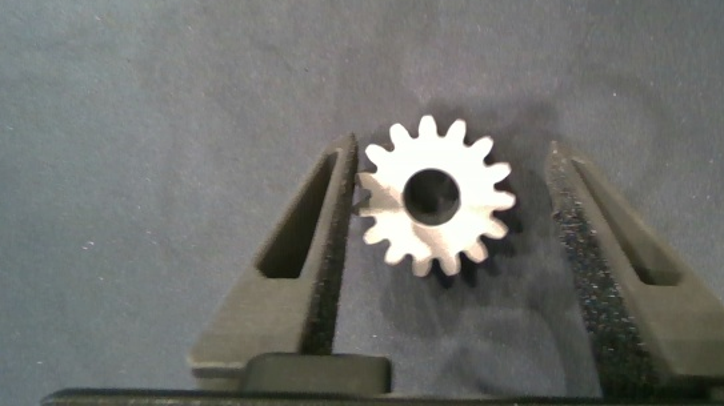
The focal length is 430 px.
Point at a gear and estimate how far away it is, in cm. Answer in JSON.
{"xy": [435, 200], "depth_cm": 13.2}
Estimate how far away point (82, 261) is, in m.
0.14
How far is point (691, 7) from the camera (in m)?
0.13
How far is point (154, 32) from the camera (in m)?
0.14
